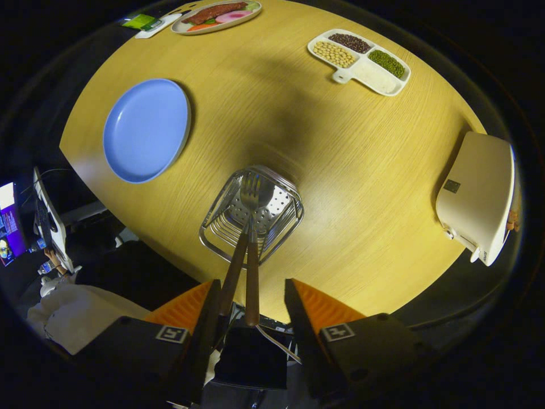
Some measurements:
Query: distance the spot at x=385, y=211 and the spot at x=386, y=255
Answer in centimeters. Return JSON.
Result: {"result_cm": 8.9}
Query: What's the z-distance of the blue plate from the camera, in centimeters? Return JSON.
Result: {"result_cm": 23.8}
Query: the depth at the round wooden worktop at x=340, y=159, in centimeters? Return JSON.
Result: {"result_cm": 22.8}
